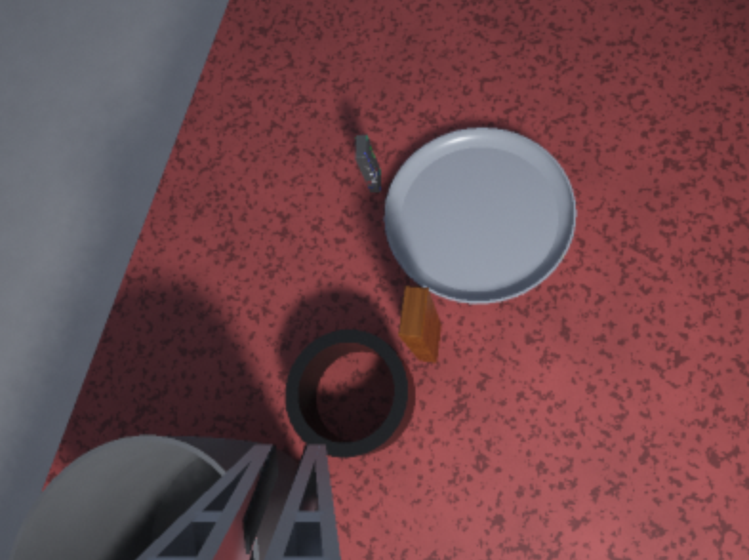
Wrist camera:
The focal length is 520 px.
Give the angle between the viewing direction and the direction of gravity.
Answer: 20°.
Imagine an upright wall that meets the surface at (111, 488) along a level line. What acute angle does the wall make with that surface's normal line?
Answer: 88°.
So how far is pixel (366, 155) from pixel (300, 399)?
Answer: 21 cm.
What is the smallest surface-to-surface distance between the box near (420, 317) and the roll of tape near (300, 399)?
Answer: 1 cm.
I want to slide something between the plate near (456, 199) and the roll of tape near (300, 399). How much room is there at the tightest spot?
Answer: 6 cm.
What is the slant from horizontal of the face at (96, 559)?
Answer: 88°.
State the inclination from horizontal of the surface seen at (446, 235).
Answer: 0°.
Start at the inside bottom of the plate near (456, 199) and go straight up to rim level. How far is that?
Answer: 1 cm.
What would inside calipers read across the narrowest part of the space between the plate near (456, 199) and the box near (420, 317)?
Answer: 2 cm.
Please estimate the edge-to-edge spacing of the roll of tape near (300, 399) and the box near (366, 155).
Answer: 14 cm.
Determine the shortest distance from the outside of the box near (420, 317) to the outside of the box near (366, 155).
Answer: 13 cm.
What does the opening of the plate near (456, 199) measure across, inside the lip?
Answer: 16 cm.
